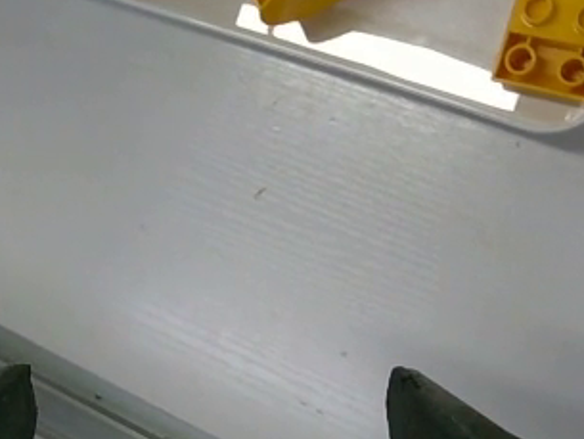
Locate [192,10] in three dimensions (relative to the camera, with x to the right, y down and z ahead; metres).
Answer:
(-0.041, -0.084, 0.310)

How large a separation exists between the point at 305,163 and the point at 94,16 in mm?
117

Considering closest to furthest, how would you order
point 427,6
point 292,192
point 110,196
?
point 427,6
point 292,192
point 110,196

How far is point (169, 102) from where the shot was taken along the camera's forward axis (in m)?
0.32

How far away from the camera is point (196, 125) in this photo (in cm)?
31.6

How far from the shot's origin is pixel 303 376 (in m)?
0.31

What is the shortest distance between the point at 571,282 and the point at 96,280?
0.20 m

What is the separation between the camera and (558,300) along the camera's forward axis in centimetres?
27.0

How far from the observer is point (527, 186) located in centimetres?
27.1

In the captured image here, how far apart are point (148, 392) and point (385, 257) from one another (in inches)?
5.03

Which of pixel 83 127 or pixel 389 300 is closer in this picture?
pixel 389 300

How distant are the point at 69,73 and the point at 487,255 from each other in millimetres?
197

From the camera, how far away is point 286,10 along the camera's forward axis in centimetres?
26.8

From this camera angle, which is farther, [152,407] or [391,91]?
[152,407]

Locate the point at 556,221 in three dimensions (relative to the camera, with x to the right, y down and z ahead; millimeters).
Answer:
(91, 1, 269)

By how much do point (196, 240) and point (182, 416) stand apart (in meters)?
0.08

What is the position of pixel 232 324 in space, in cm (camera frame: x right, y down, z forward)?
(-2.6, 4.5, 31.6)

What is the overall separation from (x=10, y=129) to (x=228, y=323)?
141 mm

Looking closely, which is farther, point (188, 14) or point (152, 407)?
point (152, 407)

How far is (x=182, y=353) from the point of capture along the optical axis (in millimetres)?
327

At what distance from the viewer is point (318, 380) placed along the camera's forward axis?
304mm

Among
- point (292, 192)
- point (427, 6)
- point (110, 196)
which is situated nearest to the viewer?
point (427, 6)

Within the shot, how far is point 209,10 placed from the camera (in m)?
0.31
